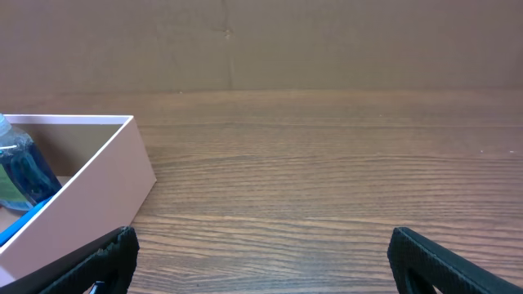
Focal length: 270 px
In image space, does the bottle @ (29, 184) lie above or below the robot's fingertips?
The bottle @ (29, 184) appears above the robot's fingertips in the picture.
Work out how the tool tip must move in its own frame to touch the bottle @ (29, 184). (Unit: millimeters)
It's 259 millimeters to the left, 90 millimeters down and 177 millimeters forward.
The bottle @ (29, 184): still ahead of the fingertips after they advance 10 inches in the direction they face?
No
